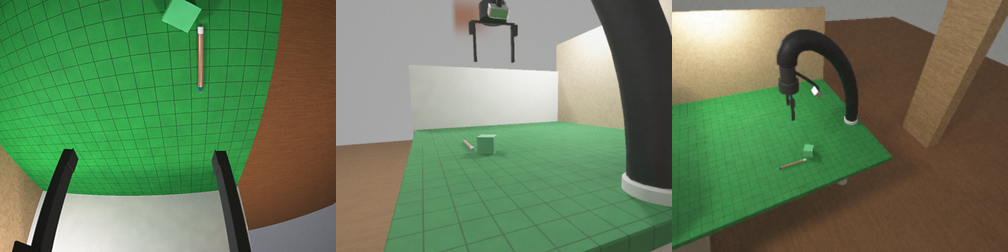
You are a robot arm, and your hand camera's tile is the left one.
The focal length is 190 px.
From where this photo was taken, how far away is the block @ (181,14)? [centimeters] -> About 25.1cm
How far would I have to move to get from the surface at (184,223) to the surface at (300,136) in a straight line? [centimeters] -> About 152.4cm
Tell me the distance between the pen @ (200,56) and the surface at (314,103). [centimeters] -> About 148.5cm
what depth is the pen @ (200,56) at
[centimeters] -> About 33.6cm
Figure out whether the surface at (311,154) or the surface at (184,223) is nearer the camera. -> The surface at (184,223)
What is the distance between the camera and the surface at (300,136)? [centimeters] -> About 148.8cm
